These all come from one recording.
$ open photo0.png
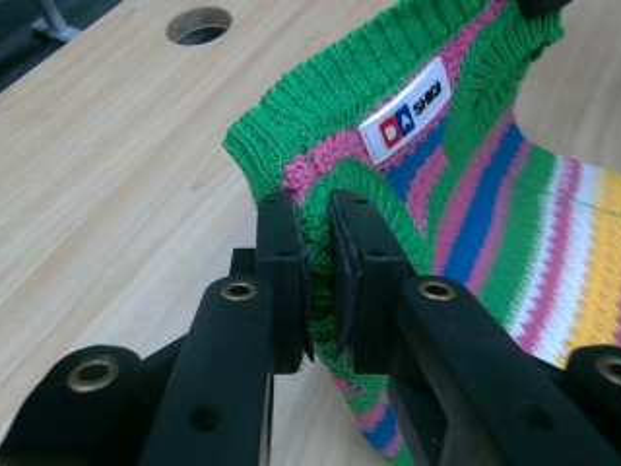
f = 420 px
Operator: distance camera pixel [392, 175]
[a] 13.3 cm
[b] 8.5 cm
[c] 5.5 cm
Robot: [a] 13.3 cm
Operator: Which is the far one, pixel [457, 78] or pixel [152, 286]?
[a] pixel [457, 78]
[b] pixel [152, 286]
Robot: [b] pixel [152, 286]
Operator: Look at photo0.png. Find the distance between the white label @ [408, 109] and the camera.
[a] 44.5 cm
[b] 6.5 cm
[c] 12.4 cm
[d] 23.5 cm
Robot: [c] 12.4 cm
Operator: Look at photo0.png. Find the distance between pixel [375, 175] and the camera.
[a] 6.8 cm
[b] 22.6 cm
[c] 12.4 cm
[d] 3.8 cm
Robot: [c] 12.4 cm
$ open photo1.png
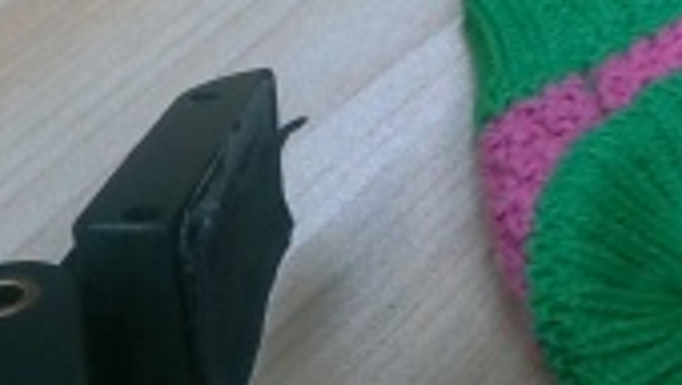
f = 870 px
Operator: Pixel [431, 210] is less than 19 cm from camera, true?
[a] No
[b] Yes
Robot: [b] Yes
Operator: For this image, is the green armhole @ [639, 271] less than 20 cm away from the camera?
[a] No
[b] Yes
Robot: [b] Yes
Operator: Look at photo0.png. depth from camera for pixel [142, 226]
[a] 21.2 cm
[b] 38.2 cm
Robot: [a] 21.2 cm
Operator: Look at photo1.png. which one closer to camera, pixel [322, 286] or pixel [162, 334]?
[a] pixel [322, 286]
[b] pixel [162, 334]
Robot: [b] pixel [162, 334]
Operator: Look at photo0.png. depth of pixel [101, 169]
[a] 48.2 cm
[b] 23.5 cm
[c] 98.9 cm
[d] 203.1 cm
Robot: [b] 23.5 cm
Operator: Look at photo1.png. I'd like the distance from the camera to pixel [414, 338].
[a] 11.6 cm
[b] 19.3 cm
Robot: [a] 11.6 cm
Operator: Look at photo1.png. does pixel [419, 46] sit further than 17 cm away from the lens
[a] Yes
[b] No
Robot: [b] No
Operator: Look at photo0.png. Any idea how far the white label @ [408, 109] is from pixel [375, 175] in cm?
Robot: 2.1 cm
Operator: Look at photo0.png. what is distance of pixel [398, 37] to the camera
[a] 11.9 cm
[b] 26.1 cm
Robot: [a] 11.9 cm
